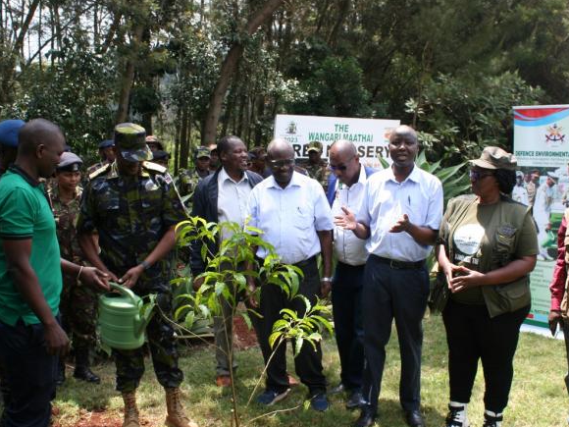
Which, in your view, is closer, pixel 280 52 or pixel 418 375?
pixel 418 375

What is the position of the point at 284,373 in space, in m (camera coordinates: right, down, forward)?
(0.00, 1.26, 4.72)

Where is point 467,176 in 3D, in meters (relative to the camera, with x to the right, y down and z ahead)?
(2.64, -0.54, 8.68)

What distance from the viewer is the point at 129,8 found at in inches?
401

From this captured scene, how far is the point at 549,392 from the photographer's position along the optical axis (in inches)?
190

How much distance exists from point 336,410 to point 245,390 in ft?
2.75

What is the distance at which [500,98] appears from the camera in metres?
14.0

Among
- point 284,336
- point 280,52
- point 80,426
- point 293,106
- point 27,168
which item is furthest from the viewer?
point 280,52

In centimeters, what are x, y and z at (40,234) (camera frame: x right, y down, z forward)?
(-115, 10, 284)

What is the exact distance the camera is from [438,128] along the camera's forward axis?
1294 centimetres

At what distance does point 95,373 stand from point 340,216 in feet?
8.46

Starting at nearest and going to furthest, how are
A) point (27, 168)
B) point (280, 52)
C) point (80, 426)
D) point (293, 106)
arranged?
point (27, 168) < point (80, 426) < point (293, 106) < point (280, 52)

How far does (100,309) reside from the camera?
3.49m

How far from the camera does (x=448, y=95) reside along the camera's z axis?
1426cm

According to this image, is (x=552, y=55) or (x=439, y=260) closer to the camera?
(x=439, y=260)

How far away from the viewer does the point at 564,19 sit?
59.8ft

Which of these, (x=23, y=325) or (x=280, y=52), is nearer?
(x=23, y=325)

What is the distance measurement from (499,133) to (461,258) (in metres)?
10.4

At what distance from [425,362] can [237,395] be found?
192cm

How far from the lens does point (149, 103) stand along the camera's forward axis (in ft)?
43.7

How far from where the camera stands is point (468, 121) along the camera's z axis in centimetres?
1407

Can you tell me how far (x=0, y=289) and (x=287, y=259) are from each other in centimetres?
203

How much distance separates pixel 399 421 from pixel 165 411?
1.68 metres
